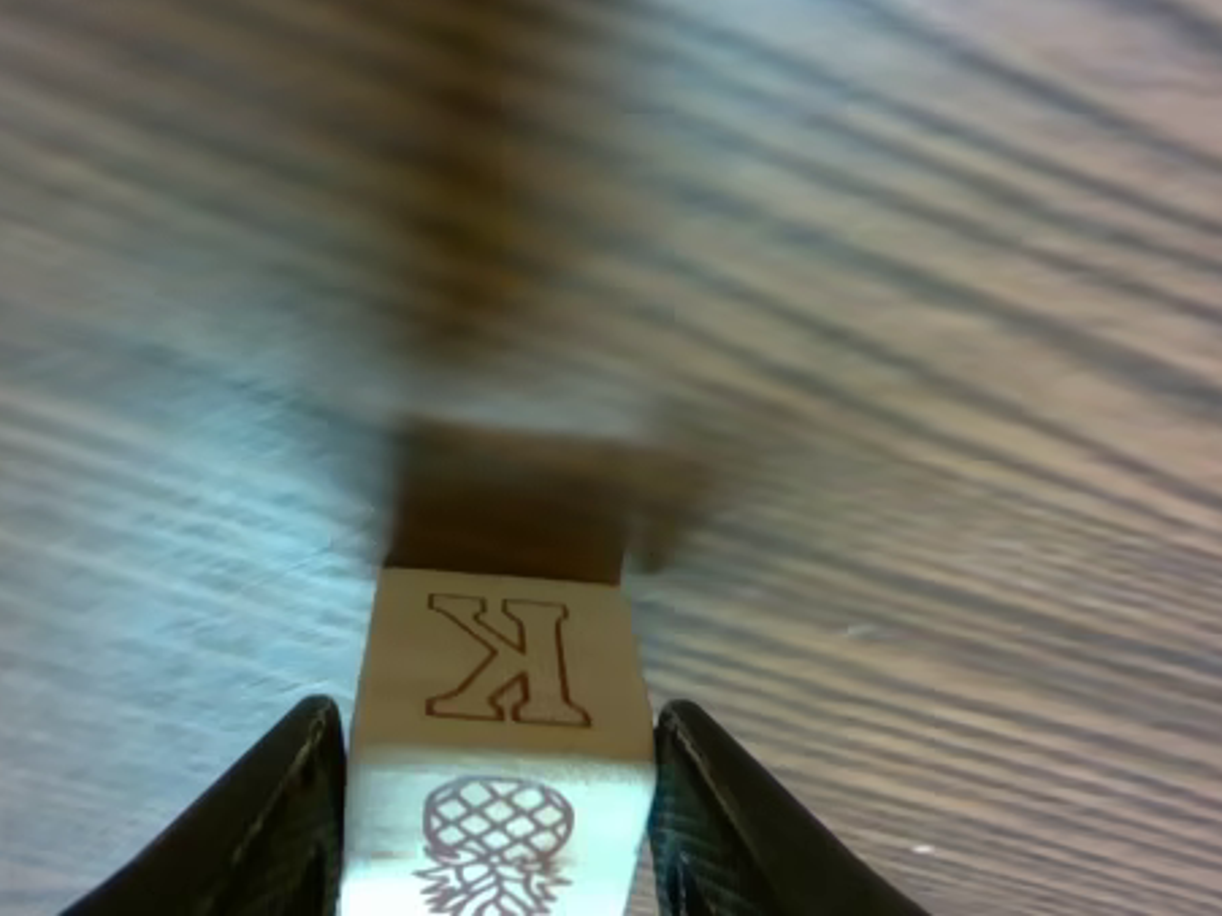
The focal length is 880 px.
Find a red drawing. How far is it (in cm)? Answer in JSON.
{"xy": [497, 819], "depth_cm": 8.7}
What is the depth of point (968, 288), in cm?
9.4
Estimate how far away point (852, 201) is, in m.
0.090
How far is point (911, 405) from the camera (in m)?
0.100
